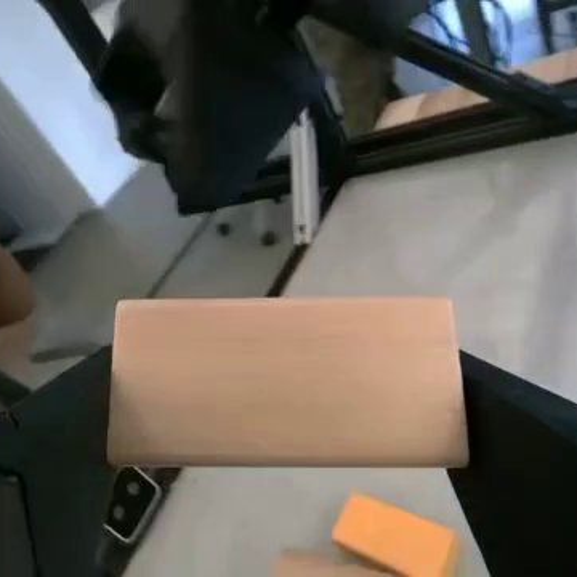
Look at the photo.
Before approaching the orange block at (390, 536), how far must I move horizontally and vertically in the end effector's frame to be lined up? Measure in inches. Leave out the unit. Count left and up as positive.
(-2.6, -6.2)
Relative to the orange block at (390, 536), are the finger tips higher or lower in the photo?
higher
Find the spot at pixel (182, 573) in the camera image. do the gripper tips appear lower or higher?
higher
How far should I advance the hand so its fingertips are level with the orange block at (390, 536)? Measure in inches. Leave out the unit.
4.2
